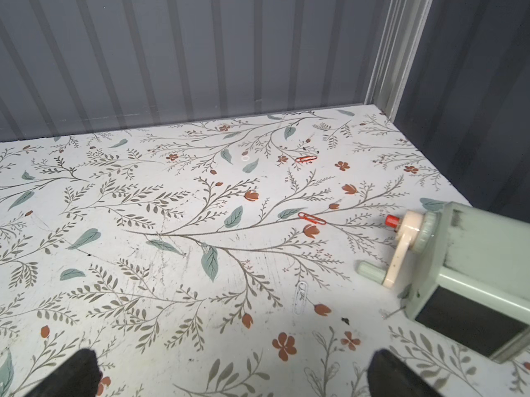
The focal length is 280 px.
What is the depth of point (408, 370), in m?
0.079
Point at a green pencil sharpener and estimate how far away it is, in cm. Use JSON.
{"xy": [484, 295], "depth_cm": 15.7}
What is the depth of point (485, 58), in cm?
29.2
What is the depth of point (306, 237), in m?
0.260
